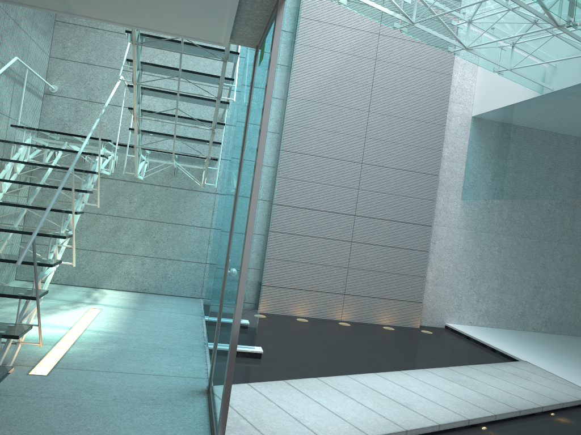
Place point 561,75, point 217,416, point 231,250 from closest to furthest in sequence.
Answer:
point 217,416
point 231,250
point 561,75

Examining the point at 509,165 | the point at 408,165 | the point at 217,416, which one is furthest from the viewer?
the point at 408,165

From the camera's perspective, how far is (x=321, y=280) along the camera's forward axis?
5833mm

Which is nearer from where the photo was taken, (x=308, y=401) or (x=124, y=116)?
(x=308, y=401)

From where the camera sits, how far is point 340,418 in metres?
2.77

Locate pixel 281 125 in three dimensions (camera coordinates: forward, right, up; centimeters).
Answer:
(400, -7, 60)

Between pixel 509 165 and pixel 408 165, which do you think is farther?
pixel 408 165

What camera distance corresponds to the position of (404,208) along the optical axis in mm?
6027

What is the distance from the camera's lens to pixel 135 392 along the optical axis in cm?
275

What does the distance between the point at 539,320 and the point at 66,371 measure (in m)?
5.89

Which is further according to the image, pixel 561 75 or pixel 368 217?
pixel 368 217

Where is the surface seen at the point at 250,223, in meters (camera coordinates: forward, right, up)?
(2.14, -0.17, -0.10)

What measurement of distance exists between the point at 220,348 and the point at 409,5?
3.05m

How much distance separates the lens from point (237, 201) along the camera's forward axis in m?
2.83

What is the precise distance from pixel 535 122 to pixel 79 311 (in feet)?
15.7

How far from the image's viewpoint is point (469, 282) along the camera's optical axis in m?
6.40

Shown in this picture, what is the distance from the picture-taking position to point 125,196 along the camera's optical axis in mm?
5569

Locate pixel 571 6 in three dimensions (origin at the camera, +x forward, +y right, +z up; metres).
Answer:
(3.46, 1.94, 1.34)

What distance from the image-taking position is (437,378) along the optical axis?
3.83 m

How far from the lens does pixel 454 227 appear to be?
20.9ft

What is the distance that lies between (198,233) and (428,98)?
10.4 ft

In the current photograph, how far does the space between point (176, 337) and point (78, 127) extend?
9.17 ft

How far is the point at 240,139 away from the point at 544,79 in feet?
11.6
